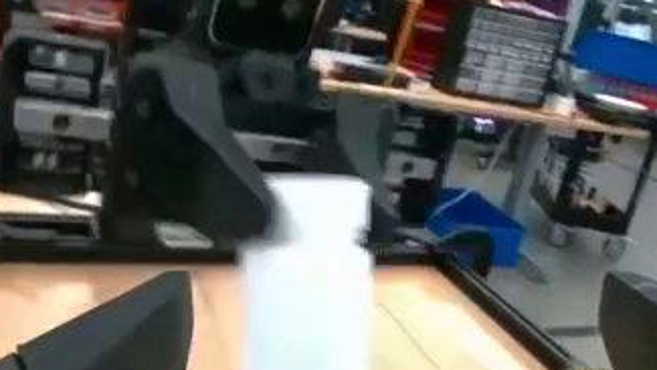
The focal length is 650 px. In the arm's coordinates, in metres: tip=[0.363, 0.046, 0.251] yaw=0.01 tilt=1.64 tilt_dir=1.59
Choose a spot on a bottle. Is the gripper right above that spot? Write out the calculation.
Bottle: pixel (308, 265)
Where the gripper would land: below the picture
Offset right in the picture ≈ -0.011 m
Offset up in the picture ≈ 0.076 m
Picture right, in the arm's axes = (cos(yaw), sin(yaw)) = (cos(0.01), sin(0.01)) = (1.000, 0.010)
Picture up, in the arm's axes = (-sin(yaw), cos(yaw)) = (-0.010, 1.000)
Move = offset right × picture right + offset up × picture up = -0.011 × (1.000, 0.010) + 0.076 × (-0.010, 1.000) = (-0.012, 0.076) m
New position = tip + move = (0.363, 0.046) + (-0.012, 0.076) = (0.351, 0.122) m
Distance to move = √((-0.012)² + 0.076²) = 0.077 m
Lined up (within 0.02 m)? 0.077 ≥ 0.02, so no
